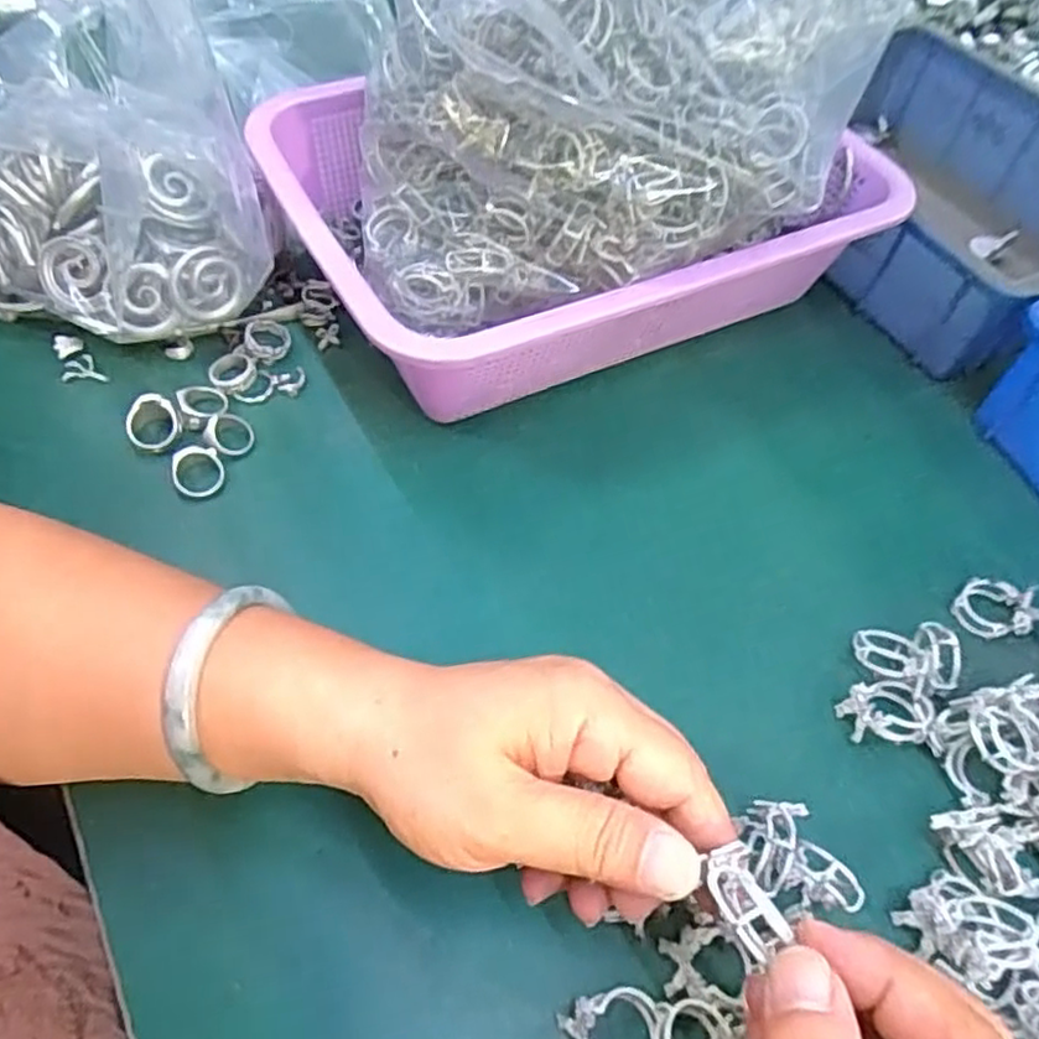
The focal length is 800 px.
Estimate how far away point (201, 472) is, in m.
0.371
